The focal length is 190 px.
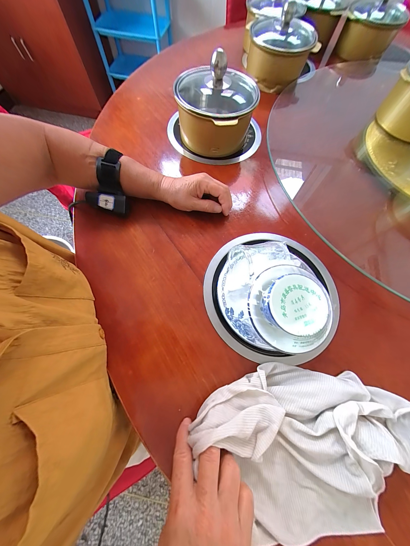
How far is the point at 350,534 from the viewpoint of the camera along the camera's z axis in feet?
0.683

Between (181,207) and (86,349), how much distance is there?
254mm

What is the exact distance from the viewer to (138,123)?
429 millimetres

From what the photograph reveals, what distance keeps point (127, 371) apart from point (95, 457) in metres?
0.087

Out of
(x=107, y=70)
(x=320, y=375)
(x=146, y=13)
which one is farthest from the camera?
(x=107, y=70)

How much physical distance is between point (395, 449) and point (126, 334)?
347 mm

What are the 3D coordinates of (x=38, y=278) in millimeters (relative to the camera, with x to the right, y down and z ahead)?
(-170, 6, 192)

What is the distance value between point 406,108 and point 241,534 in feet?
2.490

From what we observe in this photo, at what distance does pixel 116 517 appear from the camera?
745 mm

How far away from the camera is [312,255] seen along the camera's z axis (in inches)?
13.15

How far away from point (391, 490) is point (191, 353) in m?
0.286

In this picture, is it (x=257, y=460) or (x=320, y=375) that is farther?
(x=320, y=375)

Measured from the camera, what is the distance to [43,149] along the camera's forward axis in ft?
0.894

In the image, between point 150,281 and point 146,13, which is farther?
point 146,13

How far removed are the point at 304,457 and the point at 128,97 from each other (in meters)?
0.734

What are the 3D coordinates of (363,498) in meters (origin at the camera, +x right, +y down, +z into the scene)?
(0.184, 0.261, 0.219)

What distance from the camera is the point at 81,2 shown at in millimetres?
975

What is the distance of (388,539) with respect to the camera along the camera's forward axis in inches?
8.23

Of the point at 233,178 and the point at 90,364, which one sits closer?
the point at 90,364

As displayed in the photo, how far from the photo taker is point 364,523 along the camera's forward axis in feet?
0.694

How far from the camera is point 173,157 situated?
412 millimetres

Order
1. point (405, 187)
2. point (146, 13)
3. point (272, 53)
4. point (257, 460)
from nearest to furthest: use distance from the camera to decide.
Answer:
point (257, 460) → point (405, 187) → point (272, 53) → point (146, 13)

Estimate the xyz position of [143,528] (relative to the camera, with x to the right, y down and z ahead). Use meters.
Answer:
(-0.240, 0.990, 0.732)
